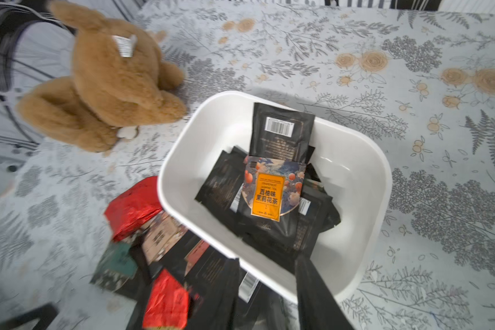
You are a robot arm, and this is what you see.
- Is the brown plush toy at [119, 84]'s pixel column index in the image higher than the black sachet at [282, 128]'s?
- no
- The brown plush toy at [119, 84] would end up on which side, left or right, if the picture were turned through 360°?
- left
